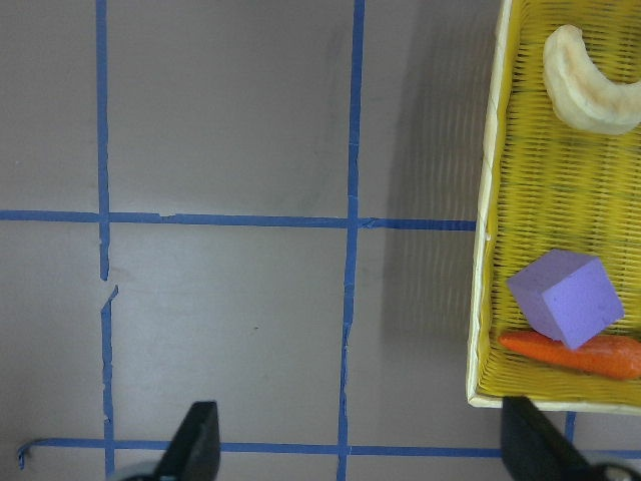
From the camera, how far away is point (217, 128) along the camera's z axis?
0.445 metres

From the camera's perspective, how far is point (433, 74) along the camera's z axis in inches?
17.28

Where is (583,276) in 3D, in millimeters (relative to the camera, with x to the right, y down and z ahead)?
(220, 29, 390)

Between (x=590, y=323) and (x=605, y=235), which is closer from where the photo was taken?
(x=590, y=323)

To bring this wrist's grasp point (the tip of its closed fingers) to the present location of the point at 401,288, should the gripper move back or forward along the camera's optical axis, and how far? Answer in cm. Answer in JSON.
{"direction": "forward", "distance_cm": 30.5}

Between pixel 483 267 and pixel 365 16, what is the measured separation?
253 millimetres

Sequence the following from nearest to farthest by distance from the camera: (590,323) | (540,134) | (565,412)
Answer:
(590,323) < (540,134) < (565,412)

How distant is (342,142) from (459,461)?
1.155 feet

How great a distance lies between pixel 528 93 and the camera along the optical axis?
43.5cm

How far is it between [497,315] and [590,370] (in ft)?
0.322

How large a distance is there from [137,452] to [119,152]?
310 millimetres

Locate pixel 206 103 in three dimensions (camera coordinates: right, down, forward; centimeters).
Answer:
(-10.9, -13.2, 44.3)

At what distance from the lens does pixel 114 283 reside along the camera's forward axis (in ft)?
1.527

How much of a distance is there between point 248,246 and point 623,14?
0.411 m

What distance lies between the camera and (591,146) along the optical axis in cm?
44.3

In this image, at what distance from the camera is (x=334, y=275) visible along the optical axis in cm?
46.4

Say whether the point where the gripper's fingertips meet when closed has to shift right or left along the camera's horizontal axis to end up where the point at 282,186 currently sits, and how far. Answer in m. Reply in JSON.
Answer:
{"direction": "left", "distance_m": 0.050}

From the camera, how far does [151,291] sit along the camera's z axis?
46.6 centimetres

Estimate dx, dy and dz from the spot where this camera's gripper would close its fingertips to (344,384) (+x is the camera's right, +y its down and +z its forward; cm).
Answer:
(1.1, 8.9, 31.8)

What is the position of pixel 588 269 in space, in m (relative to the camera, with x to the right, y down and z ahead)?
(0.224, 0.023, 0.390)

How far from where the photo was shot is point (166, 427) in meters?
0.485

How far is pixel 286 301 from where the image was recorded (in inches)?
18.39

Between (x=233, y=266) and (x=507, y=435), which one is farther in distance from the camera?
(x=233, y=266)

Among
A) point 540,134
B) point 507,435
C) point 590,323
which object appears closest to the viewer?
point 507,435

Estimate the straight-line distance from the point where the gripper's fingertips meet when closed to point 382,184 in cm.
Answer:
31.6

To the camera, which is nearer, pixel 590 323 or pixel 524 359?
pixel 590 323

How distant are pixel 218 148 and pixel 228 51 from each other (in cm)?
9.1
